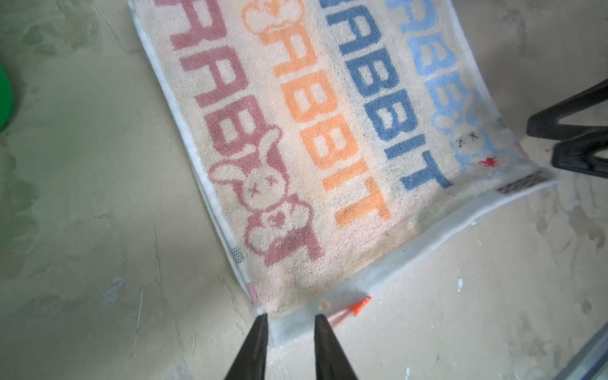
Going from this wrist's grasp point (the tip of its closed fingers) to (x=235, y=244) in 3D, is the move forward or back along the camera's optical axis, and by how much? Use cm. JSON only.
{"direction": "forward", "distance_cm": 5.8}

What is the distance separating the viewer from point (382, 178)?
17.1 cm

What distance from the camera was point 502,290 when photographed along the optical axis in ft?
0.616

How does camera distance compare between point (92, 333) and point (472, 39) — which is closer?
point (92, 333)

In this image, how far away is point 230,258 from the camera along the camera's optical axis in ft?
0.504

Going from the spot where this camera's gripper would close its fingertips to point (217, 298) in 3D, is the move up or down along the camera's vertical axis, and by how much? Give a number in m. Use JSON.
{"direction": "down", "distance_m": 0.026}

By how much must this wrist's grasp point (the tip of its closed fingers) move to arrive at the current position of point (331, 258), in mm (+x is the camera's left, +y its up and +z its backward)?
(-30, -1, -65)

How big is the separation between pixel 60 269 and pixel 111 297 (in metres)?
0.036

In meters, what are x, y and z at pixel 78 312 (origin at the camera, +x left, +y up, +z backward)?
(0.140, -0.079, -0.139)

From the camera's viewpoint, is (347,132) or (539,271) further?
(539,271)

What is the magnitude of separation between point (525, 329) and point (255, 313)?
0.236m

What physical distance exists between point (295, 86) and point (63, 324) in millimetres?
221

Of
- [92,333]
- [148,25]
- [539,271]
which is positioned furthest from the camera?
[539,271]

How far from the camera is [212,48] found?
16.6 centimetres

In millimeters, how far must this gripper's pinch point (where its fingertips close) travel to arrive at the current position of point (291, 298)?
66

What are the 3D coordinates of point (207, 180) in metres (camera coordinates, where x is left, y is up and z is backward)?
(0.062, 0.002, -0.156)

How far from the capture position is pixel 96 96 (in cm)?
15.5

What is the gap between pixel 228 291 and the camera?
0.154 meters

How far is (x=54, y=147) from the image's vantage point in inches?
5.81

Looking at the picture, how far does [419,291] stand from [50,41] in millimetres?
336

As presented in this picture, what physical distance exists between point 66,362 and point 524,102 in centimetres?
42.8

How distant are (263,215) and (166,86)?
0.115m

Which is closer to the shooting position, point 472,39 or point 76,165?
point 76,165

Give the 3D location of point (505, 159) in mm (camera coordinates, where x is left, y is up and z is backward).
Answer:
(-192, 20, -191)

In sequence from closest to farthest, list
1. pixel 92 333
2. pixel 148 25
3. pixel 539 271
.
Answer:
pixel 92 333, pixel 148 25, pixel 539 271

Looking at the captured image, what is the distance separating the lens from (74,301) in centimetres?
13.9

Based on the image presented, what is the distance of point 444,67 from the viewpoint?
198 millimetres
